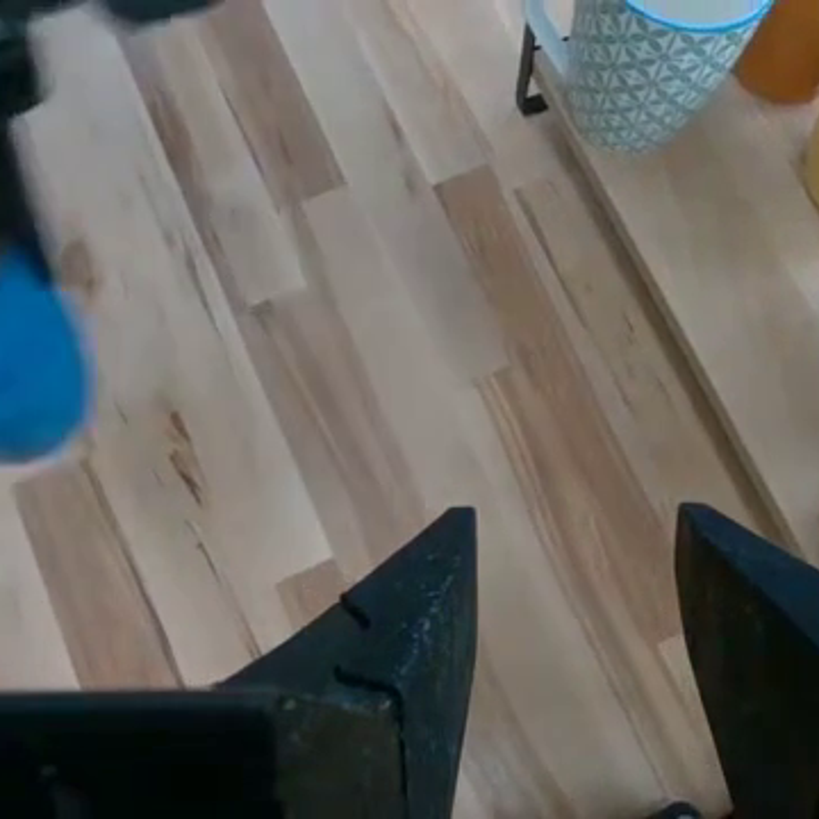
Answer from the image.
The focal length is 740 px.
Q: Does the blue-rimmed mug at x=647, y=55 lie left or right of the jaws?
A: right
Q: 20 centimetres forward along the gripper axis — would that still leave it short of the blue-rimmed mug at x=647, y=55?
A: yep
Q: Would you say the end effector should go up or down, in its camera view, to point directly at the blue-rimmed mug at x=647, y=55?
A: up
